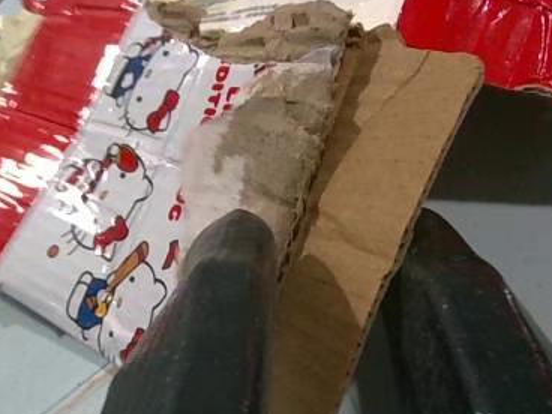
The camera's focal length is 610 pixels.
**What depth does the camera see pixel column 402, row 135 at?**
0.102 m.

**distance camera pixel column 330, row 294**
0.096 m.

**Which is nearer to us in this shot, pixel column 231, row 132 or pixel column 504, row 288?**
Pixel column 504, row 288.

